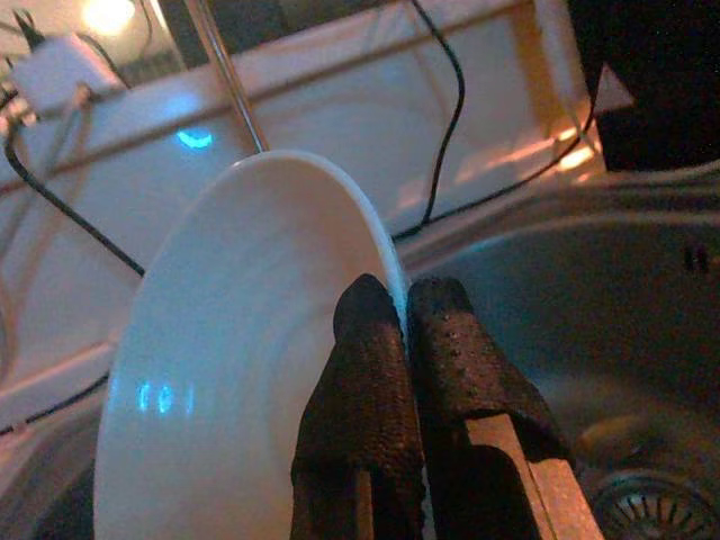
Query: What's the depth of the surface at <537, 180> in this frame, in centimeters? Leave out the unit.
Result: 53.8
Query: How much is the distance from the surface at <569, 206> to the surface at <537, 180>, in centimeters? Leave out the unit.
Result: 12.3
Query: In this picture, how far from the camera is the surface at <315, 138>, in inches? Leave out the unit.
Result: 18.5
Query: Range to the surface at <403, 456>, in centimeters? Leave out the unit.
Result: 5.7
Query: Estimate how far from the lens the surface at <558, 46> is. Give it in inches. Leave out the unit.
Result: 17.5
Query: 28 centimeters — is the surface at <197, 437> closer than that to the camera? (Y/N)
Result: Y
